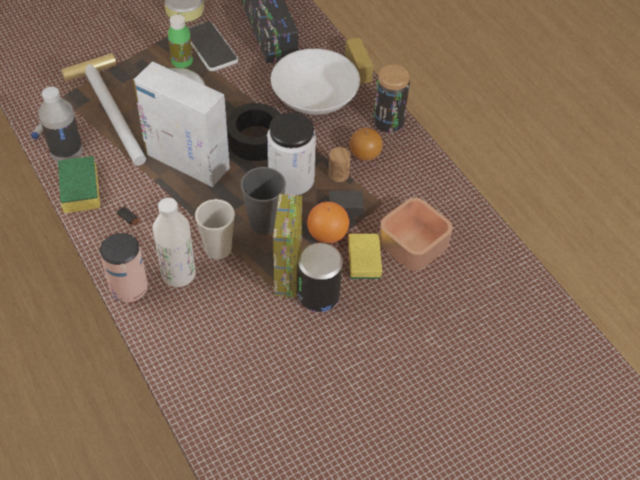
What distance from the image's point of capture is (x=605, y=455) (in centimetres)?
151.6

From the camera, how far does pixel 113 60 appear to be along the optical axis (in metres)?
2.00

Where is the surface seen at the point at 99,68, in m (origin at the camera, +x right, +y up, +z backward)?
(-0.462, 0.359, -1.997)

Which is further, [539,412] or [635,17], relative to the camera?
[635,17]

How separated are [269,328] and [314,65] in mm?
641

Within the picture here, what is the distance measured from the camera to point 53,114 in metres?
1.76

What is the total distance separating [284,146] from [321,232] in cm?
16.8

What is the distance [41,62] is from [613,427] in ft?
4.44

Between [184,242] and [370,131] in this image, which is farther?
[370,131]

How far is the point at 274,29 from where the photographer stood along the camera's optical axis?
6.556 ft

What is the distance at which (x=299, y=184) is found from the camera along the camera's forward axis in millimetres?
1792

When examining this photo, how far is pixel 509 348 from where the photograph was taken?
5.349ft

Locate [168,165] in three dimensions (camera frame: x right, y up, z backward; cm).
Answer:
(-29.5, 14.5, -185.8)

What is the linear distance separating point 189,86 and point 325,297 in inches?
17.84

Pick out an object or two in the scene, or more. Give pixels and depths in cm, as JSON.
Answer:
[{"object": "can", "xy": [124, 267], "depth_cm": 157.9}]

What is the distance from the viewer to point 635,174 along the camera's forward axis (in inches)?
112.46

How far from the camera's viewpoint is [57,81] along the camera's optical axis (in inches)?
78.36

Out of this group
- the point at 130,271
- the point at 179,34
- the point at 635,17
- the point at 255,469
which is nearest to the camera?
the point at 255,469
